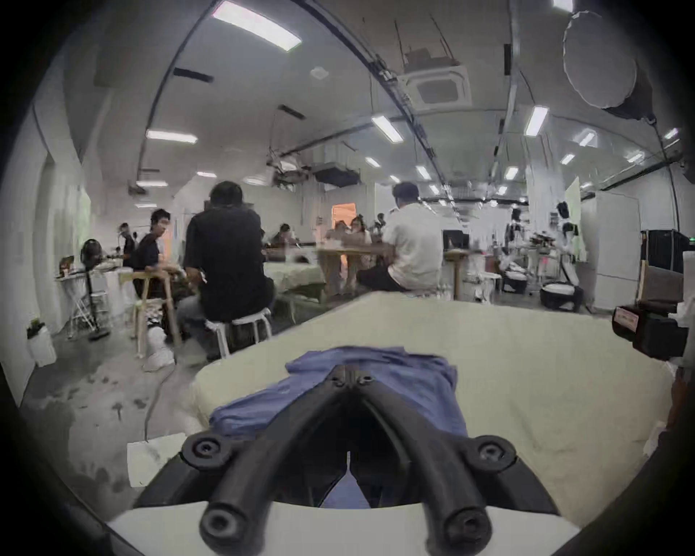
Question: Please tell me the depth of the surface at x=455, y=293 as seen from the camera.
A. 3ft
B. 6ft
C. 2ft
Answer: B.

Question: For the surface at x=264, y=359 and the surface at x=484, y=376, whose distance to the camera is larger?
A. the surface at x=484, y=376
B. the surface at x=264, y=359
Answer: B.

Question: How far is the surface at x=198, y=174 from me, looking through this camera?
A. 17ft
B. 118ft
C. 32ft
D. 62ft
Answer: A.

Question: Tell me by how much the surface at x=335, y=114 is farther from the camera than the surface at x=316, y=332.
A. 61ft
B. 29ft
C. 14ft
Answer: C.

Question: distance from camera to the surface at x=268, y=181?
A. 16ft
B. 23ft
Answer: B.

